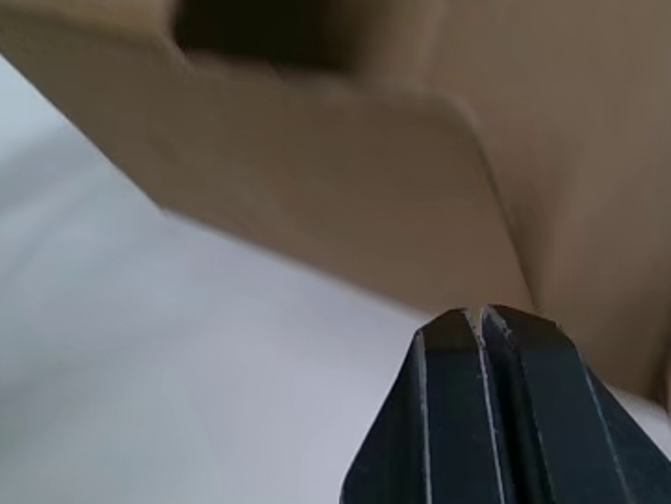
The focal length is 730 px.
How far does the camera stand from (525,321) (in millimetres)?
81

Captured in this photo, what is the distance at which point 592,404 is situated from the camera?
6.6 cm

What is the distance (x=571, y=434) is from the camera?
2.47 inches

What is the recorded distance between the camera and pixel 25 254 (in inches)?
13.83

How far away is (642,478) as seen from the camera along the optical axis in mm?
60

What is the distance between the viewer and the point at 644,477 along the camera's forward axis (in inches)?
2.37

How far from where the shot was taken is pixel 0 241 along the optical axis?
36.4 cm
